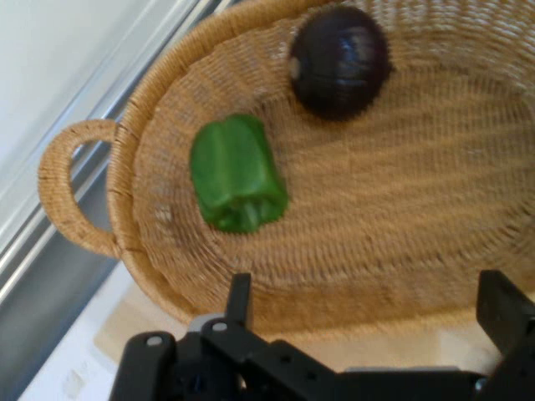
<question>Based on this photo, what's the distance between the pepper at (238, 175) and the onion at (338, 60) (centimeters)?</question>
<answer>10.5 cm</answer>
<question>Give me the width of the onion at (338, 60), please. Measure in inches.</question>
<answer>roughly 2.9 in</answer>
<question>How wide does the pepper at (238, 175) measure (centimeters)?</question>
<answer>My estimate is 6.0 cm.</answer>
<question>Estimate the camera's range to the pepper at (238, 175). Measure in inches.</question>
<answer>13.9 in from the camera.</answer>
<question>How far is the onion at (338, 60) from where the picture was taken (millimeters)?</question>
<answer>Close to 350 mm.</answer>
